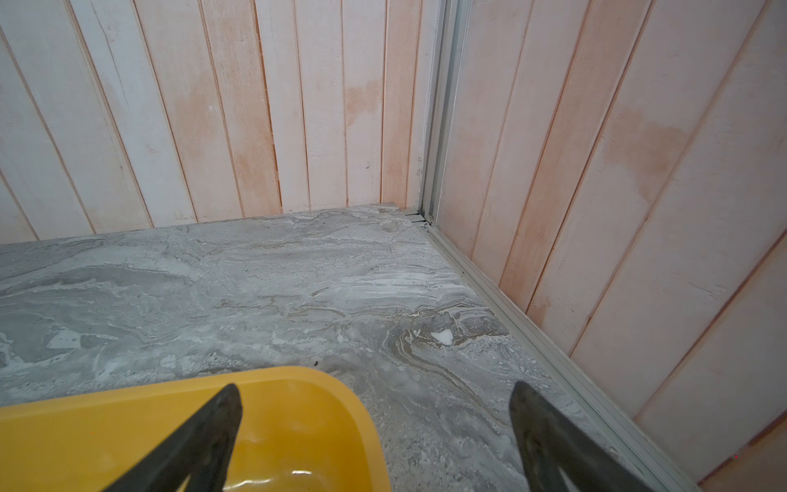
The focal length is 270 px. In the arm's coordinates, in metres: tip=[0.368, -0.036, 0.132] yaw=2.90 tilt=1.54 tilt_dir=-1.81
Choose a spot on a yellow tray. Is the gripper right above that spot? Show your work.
Yellow tray: at (307, 445)
Going straight down, the gripper lands at: (378, 478)
Offset right in the picture ≈ -0.043 m
Offset up in the picture ≈ 0.033 m
Picture right, in the arm's axes = (cos(yaw), sin(yaw)) = (cos(2.90), sin(2.90)) = (-0.971, 0.239)
Picture up, in the arm's axes = (-sin(yaw), cos(yaw)) = (-0.239, -0.971)
Move = offset right × picture right + offset up × picture up = -0.043 × (-0.971, 0.239) + 0.033 × (-0.239, -0.971) = (0.034, -0.042) m
Goal = tip + move = (0.368, -0.036) + (0.034, -0.042) = (0.402, -0.078) m
Distance to move = √(0.034² + (-0.042)²) = 0.054 m
Lined up (within 0.02 m)? 0.054 ≥ 0.02, so no
